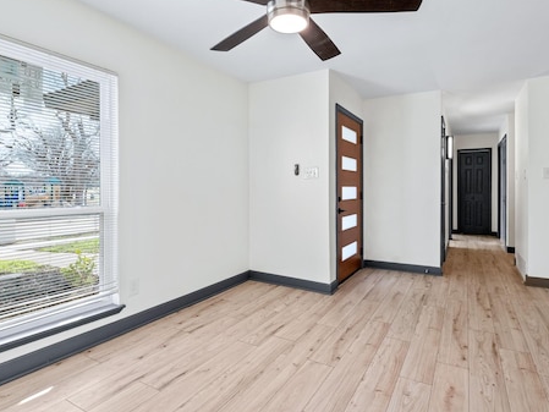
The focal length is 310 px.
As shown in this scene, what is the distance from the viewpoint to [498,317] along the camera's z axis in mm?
2773

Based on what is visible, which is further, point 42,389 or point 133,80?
point 133,80

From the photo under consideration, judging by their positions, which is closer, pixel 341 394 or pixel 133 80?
pixel 341 394

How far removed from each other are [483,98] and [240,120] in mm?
3532

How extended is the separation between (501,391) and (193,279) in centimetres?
264

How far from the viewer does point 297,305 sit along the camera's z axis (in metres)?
3.21

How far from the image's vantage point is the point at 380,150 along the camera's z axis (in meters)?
4.49

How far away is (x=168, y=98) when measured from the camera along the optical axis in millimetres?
2970

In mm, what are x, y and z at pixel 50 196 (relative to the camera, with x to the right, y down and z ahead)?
(-1505, -75, 2250)

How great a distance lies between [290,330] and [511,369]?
1.56 m

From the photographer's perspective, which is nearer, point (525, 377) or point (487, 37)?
point (525, 377)

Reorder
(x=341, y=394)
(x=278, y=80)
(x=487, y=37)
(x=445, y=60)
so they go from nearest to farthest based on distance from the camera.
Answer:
(x=341, y=394)
(x=487, y=37)
(x=445, y=60)
(x=278, y=80)

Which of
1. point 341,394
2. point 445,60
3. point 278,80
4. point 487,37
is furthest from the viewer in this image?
point 278,80

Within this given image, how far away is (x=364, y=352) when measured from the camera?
7.46 ft

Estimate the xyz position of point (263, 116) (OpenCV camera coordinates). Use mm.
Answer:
(-117, -1120, 3880)

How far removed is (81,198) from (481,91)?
4.73 m

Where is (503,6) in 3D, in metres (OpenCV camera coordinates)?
(1.64, -1.42, 2.07)

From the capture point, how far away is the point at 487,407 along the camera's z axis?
1660 millimetres

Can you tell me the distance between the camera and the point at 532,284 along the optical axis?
3.55m

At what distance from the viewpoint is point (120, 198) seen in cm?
262

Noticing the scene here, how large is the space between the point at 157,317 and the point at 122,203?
1.07 m

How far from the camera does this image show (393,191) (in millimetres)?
4430

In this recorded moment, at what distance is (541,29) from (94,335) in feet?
14.0
